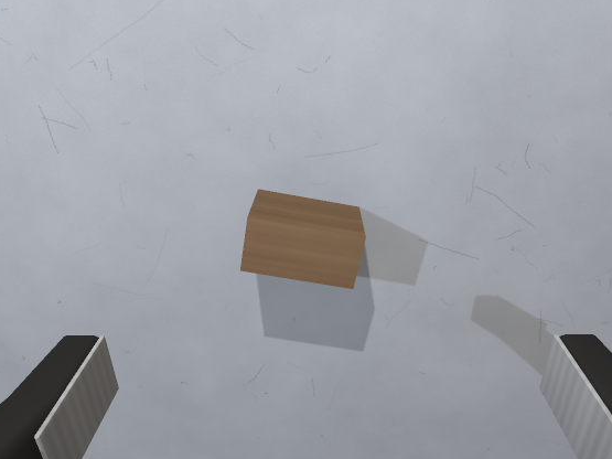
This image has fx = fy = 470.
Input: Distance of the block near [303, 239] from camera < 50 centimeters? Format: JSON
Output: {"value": true}
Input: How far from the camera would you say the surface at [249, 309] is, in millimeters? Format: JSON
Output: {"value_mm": 272}
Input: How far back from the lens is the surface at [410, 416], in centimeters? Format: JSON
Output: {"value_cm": 30.1}
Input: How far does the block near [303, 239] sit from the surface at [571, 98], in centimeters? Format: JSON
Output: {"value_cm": 14.5}
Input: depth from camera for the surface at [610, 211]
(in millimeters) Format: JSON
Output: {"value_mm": 243}
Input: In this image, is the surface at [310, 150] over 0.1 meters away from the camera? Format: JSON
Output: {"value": true}
